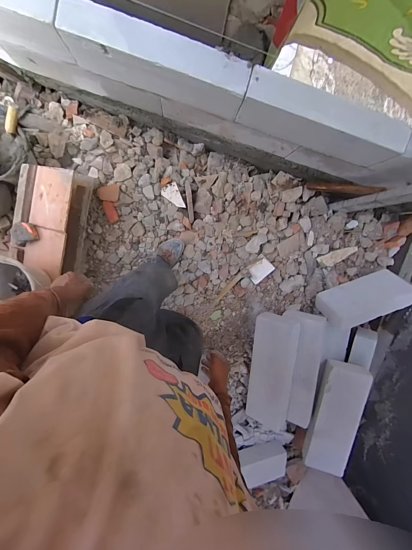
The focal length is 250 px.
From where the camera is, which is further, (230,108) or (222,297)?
(222,297)

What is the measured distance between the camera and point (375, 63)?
3.606 ft

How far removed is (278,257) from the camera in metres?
1.487

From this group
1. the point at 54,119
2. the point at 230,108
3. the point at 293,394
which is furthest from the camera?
the point at 293,394

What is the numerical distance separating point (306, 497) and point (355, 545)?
0.318 m

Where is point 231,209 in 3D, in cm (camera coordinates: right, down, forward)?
(14.1, -36.8, 142.1)

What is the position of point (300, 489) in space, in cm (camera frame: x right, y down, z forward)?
(66.6, 150.6, 178.5)

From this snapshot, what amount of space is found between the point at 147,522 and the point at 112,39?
1122mm

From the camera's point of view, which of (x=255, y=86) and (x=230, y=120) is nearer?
(x=255, y=86)

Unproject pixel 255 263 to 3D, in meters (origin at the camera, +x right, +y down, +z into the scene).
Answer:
(0.289, -0.068, 1.472)

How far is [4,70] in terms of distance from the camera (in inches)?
45.48

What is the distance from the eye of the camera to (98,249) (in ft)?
4.366

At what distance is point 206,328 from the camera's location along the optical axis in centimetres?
151.0

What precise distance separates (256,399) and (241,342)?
360 millimetres

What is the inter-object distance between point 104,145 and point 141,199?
0.309m

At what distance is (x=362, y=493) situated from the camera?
5.407 feet

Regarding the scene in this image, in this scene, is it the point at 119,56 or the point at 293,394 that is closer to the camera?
the point at 119,56

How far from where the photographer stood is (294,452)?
1760mm

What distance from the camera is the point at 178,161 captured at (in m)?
1.421

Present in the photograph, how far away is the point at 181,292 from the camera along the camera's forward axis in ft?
4.711

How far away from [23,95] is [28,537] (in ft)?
5.402

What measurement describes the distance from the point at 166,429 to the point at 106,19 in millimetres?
1100

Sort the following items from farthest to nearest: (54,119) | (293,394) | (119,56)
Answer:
(293,394) → (54,119) → (119,56)
